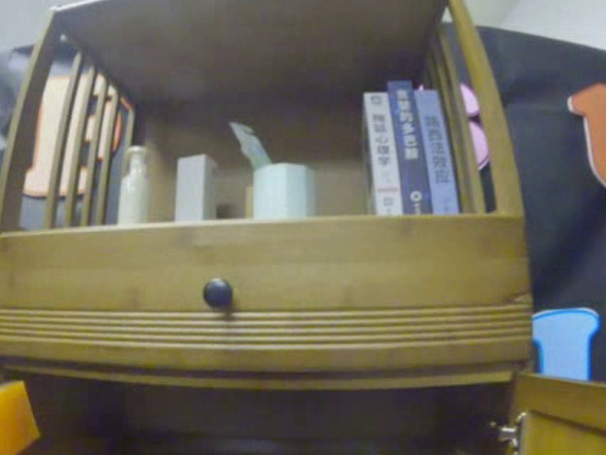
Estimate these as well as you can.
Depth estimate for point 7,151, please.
about 43.9 centimetres

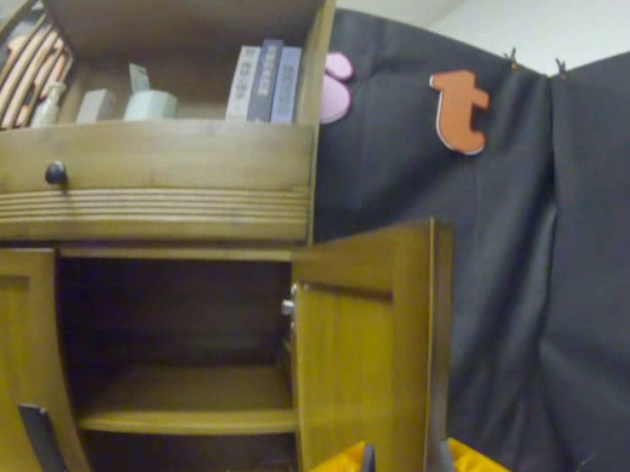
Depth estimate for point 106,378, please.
about 49.7 centimetres

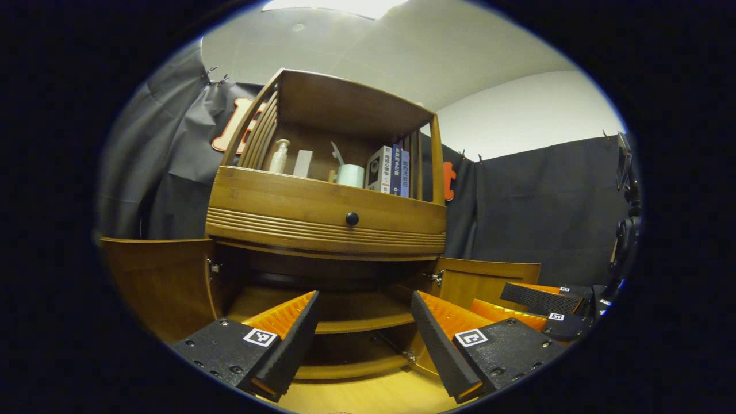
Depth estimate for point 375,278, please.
about 72.7 centimetres

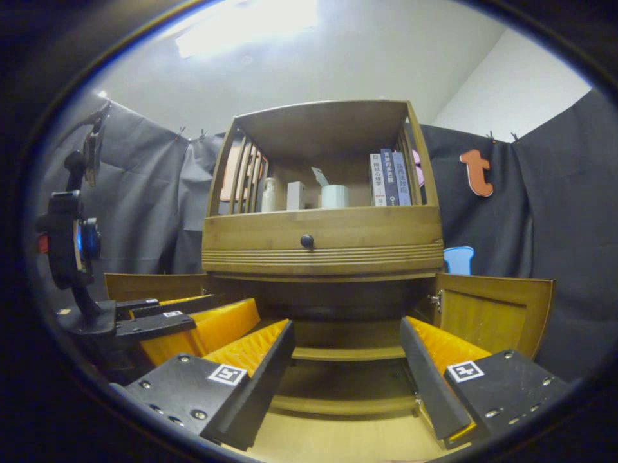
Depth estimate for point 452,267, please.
about 62.4 centimetres

